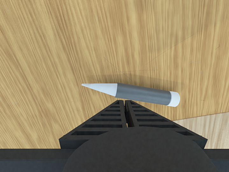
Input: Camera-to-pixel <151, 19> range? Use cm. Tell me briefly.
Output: I'd estimate 12.9 cm.
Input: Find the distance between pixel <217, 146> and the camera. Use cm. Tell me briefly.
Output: 20.0 cm or so.
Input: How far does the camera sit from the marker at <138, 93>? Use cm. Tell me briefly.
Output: It's roughly 14.2 cm from the lens.
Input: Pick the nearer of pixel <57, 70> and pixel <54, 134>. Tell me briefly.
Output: pixel <57, 70>
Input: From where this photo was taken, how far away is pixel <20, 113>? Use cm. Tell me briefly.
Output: 17.1 cm, roughly.
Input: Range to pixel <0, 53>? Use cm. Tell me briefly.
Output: I'd say 14.0 cm.
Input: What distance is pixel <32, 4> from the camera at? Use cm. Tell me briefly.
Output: It's roughly 12.2 cm from the lens.
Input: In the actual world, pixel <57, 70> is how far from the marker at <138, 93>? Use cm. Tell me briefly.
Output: Best guess: 10.0 cm.
